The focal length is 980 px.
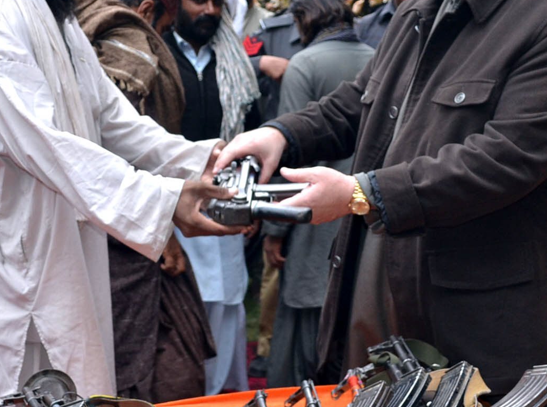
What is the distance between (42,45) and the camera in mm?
3114

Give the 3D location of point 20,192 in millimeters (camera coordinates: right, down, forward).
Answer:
(-801, -36, 3074)

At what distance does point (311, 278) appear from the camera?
495cm

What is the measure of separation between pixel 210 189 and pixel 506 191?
0.81 metres

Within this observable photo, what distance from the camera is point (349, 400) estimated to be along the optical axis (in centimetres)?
264

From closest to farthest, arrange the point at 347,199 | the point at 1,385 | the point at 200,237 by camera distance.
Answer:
the point at 347,199
the point at 1,385
the point at 200,237

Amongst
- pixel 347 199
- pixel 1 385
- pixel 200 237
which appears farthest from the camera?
pixel 200 237

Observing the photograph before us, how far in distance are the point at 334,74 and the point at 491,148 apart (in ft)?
8.06

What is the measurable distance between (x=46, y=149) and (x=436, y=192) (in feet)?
3.74

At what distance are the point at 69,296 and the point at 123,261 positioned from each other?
3.19 ft

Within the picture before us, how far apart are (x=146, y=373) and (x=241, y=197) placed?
1568mm

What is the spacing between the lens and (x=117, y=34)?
4.40 metres

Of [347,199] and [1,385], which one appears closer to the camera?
[347,199]

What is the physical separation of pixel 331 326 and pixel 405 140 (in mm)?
655

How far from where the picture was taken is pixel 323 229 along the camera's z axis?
4.98 meters

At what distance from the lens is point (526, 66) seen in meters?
2.64

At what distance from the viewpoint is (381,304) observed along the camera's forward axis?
9.78 feet

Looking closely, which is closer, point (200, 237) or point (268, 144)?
point (268, 144)

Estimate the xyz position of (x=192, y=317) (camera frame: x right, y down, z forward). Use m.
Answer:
(-0.35, 0.49, 4.21)

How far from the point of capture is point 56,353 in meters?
3.07

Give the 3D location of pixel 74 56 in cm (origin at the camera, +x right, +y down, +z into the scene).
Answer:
(-69, -51, 336)

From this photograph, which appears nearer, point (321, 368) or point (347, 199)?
point (347, 199)

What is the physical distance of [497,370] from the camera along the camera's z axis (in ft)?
8.88
